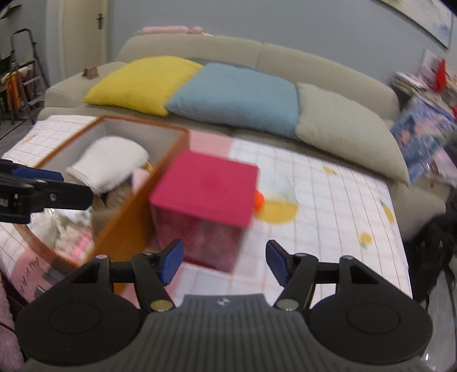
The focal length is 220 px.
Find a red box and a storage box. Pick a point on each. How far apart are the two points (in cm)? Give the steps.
Red box: pixel (202, 203), depth: about 24.3 cm
Storage box: pixel (127, 234), depth: about 24.3 cm
Difference across the image: about 10.2 cm
Depth difference = 24.3 - 24.3 = 0.0 cm
Total distance = sqrt(difference across the image^2 + depth difference^2) = sqrt(10.2^2 + 0.0^2) = 10.2 cm
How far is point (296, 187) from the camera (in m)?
0.475
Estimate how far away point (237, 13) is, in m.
1.036
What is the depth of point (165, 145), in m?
0.407
